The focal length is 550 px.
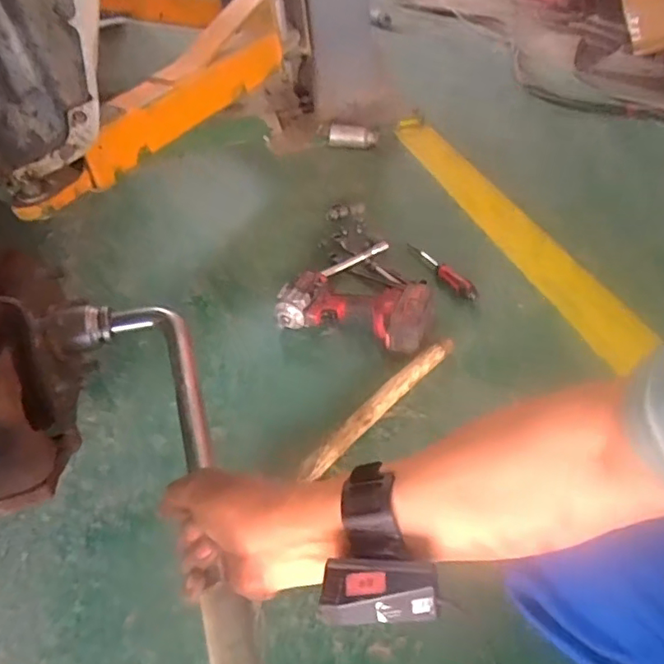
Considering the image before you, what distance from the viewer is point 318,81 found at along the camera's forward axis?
1.434m

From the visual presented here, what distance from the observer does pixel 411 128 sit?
4.922 feet

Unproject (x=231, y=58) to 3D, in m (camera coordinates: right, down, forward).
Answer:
(-0.218, -0.601, 1.195)

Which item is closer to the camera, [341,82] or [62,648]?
[62,648]

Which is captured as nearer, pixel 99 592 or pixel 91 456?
pixel 99 592

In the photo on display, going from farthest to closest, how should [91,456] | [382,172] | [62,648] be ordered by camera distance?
1. [382,172]
2. [91,456]
3. [62,648]

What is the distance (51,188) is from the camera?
963 millimetres

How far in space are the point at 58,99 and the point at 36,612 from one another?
2.123ft

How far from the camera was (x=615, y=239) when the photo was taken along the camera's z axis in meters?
1.350

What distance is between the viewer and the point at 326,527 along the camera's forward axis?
1.233 feet

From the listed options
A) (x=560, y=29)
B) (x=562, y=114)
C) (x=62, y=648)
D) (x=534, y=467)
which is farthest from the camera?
(x=560, y=29)

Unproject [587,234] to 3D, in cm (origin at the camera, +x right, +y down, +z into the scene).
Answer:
(64.7, -24.9, 136.0)

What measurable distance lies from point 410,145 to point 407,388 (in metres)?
0.841

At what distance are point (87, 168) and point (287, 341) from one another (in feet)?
1.515

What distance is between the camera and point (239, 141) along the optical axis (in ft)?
4.952

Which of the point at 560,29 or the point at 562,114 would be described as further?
the point at 560,29

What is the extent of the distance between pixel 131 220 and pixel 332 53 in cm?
64.3

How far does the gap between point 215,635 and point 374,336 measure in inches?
25.18

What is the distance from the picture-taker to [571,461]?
32.3 cm

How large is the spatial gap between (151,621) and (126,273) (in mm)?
676

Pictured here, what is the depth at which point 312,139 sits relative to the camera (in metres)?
1.519

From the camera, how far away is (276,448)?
2.806 ft

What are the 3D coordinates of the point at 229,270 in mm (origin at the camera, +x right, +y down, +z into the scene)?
(-206, -128, 1131)
